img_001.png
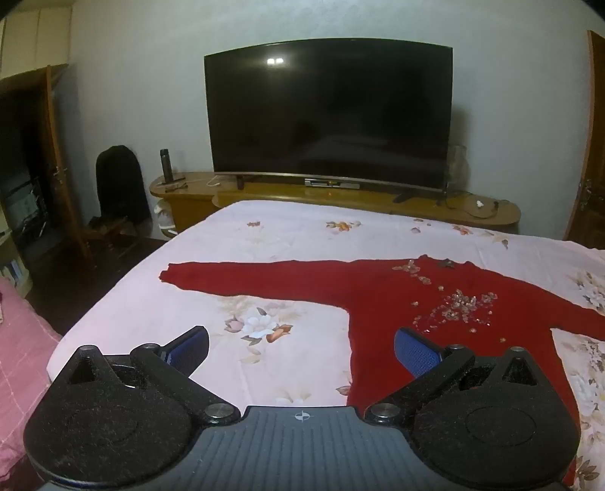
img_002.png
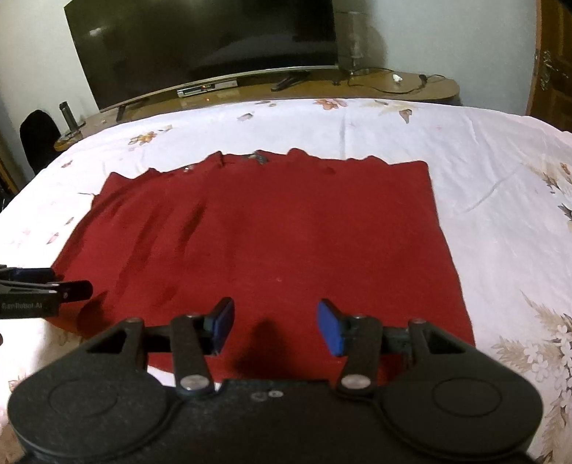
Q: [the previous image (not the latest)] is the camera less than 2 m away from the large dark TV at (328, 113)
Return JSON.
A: {"estimate": true}
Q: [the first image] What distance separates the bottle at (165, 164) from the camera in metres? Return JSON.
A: {"estimate_m": 1.658}
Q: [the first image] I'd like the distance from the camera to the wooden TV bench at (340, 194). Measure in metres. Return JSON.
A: {"estimate_m": 1.303}
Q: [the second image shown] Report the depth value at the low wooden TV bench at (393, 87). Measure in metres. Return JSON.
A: {"estimate_m": 0.787}
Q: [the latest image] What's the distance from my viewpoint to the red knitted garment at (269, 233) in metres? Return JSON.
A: {"estimate_m": 0.237}
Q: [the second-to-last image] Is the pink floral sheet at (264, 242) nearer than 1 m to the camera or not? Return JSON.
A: {"estimate": true}
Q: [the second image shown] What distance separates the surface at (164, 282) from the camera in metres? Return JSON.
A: {"estimate_m": 0.223}
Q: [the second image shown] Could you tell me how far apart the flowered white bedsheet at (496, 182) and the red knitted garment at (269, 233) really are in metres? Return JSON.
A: {"estimate_m": 0.311}
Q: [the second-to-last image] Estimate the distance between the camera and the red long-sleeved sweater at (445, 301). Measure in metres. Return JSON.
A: {"estimate_m": 0.515}
